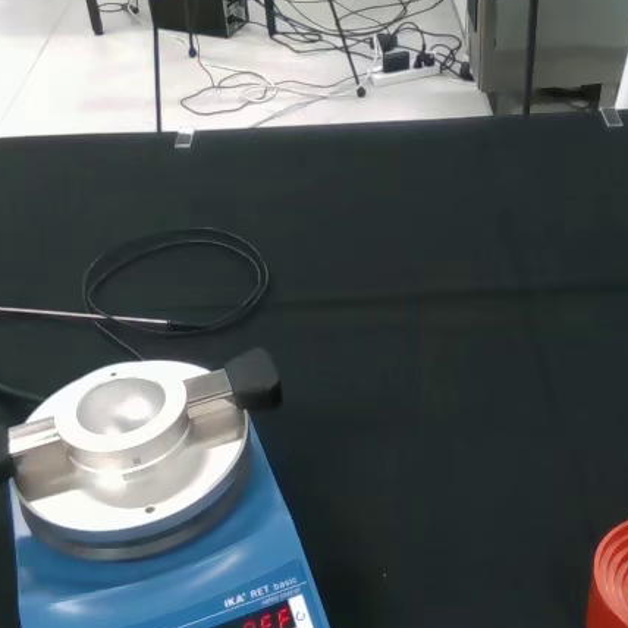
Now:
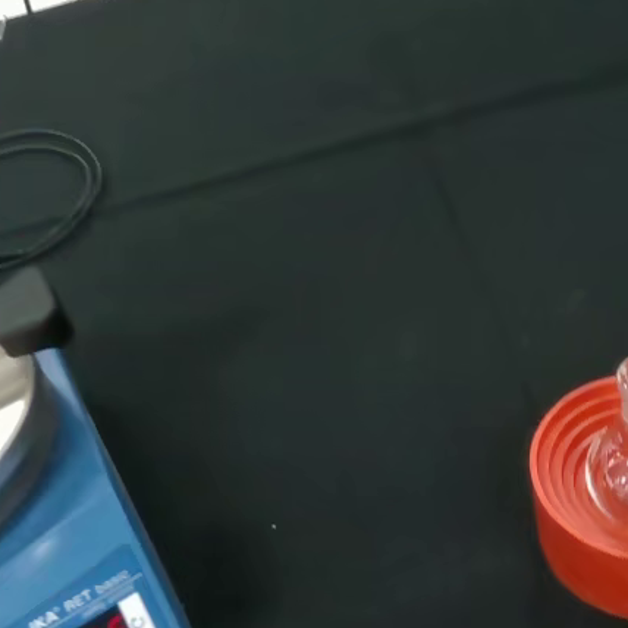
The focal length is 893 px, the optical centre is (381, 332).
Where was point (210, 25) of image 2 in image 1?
[363, 174]
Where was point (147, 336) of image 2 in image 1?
[296, 411]
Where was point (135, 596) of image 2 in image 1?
[300, 597]
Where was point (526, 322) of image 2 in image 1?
[592, 462]
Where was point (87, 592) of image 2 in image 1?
[267, 586]
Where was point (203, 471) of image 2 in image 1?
[333, 522]
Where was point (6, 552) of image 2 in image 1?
[211, 547]
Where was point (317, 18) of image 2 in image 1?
[450, 187]
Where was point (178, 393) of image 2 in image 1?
[317, 460]
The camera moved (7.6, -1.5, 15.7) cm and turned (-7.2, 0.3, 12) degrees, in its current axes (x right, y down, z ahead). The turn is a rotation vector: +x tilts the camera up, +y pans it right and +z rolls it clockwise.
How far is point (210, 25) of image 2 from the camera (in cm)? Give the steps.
Same point in image 1: (363, 174)
Lens distortion: small
With the camera's turn undone = (363, 174) rotated by (7.2, -0.3, -12) degrees = (312, 64)
Parallax in x = 312 - 210 = 102 px
Pixels from centre = 312 - 381 = -69 px
Depth = (focal length * move right - pixels from centre * move ahead) / parallax = (893 * 7.6 - (-69) * 15.7) / 102 = (6786.8 - (-1083.3)) / 102 = 7870.1 / 102 = 77.2 cm
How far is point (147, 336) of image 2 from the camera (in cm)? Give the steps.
Same point in image 1: (296, 411)
Lens distortion: small
With the camera's turn undone = (296, 411) rotated by (7.2, -0.3, -12) degrees = (298, 316)
Parallax in x = 298 - 147 = 151 px
Pixels from centre = 298 - 381 = -83 px
Depth = (focal length * move right - pixels from centre * move ahead) / parallax = (893 * 7.6 - (-83) * 15.7) / 151 = (6786.8 - (-1303.1)) / 151 = 8089.9 / 151 = 53.6 cm
